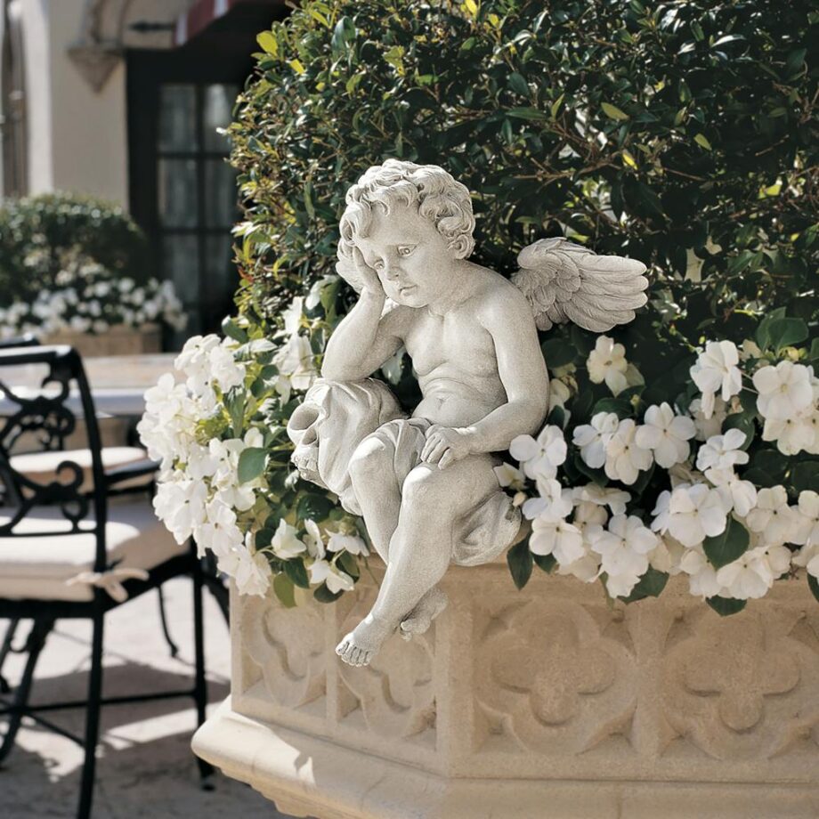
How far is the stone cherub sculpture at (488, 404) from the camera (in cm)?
155.5
